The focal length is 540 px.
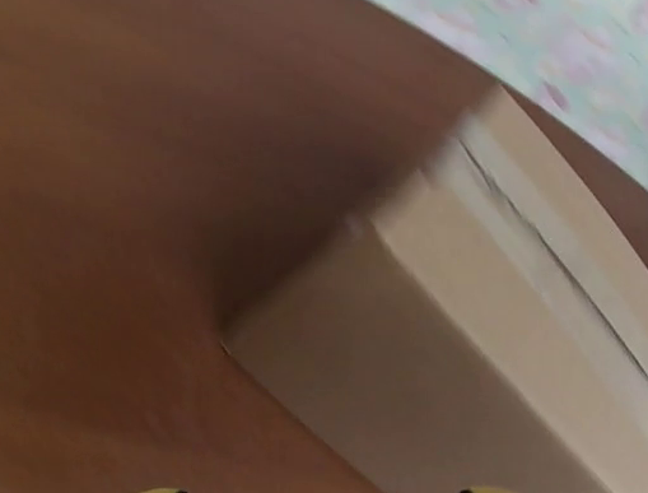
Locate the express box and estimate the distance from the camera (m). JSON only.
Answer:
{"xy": [483, 339], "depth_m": 0.181}

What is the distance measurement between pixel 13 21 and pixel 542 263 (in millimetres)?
373

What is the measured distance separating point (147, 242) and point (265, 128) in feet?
0.437

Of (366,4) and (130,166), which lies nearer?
(130,166)

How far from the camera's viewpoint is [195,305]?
30.4 centimetres

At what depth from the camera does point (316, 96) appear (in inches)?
16.90

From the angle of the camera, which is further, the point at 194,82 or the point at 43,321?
the point at 194,82

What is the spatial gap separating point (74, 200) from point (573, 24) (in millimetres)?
593

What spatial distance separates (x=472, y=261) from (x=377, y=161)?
254 millimetres

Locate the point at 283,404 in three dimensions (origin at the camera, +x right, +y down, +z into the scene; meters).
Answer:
(-0.024, 0.091, 0.303)

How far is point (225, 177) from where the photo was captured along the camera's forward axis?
1.152ft

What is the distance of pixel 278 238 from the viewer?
0.353 metres

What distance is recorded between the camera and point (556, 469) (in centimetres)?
19.6

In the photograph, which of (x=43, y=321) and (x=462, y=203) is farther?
(x=43, y=321)

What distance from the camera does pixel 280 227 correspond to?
0.357 meters

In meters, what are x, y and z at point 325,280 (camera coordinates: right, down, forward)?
(0.000, 0.013, 0.207)

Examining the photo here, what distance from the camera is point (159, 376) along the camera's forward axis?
0.276m

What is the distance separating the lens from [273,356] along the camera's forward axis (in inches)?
10.67
